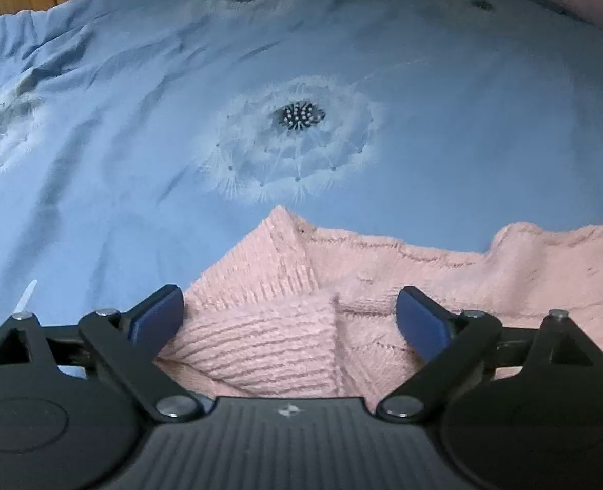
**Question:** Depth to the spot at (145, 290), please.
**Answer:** The depth is 17.6 cm.

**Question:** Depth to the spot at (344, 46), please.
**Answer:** The depth is 34.0 cm.

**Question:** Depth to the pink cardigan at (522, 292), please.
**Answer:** The depth is 15.9 cm.

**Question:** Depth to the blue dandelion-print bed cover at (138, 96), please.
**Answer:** The depth is 28.7 cm.

